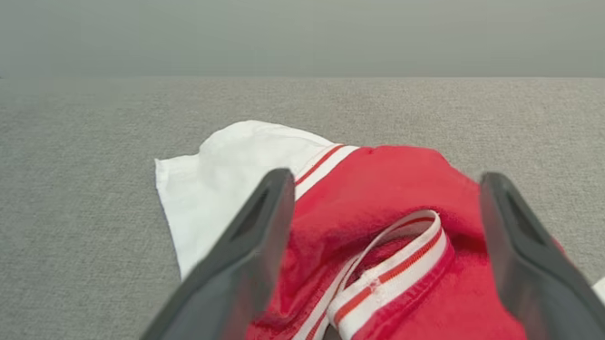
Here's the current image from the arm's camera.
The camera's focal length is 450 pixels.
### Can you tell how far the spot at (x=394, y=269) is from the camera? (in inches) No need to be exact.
About 7 inches.

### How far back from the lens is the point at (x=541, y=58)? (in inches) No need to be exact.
About 24 inches.

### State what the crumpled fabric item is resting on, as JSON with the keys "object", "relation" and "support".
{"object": "crumpled fabric item", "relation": "on", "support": "grey textured surface"}

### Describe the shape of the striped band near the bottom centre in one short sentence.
It is a long, narrow strip that curves into a loop.

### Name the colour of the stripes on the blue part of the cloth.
The cloth is red, not blue; its stripes are white.

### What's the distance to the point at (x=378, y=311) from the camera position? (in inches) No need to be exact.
About 7 inches.

